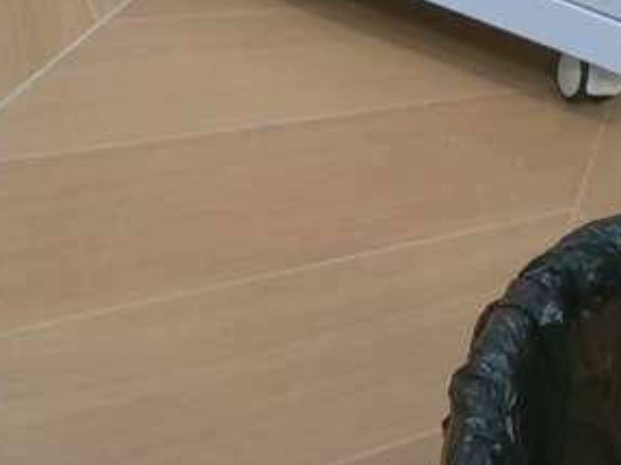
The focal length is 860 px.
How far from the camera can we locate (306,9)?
77.6 cm

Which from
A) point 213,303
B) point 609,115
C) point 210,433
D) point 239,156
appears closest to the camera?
point 210,433

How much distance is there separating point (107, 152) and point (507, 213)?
0.934 feet

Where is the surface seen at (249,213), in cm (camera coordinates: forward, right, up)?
(59.8, -3.9, 1.2)

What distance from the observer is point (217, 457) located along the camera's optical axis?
0.465 m

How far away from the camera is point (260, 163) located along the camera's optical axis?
634 millimetres

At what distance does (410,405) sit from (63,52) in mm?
386

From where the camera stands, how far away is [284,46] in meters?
0.734

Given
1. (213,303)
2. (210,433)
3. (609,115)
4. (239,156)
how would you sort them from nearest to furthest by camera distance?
1. (210,433)
2. (213,303)
3. (239,156)
4. (609,115)

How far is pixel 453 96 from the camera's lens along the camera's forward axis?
0.717m

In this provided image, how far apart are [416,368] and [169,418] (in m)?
0.147

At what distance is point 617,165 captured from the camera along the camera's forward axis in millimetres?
682

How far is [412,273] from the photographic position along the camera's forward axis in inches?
22.56

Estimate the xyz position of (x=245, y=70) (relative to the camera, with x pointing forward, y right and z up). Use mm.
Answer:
(707, -48, 126)

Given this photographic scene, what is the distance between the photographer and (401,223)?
1.987 feet

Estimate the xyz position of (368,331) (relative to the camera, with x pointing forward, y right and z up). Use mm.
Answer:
(535, 37, -63)

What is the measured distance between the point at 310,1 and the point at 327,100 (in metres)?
0.137

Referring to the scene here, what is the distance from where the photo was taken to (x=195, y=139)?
2.109 ft

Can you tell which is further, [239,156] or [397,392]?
[239,156]

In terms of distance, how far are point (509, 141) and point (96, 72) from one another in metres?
0.318

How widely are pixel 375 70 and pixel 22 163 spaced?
0.285 meters

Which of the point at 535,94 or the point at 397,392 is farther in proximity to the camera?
the point at 535,94

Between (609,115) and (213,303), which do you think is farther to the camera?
(609,115)
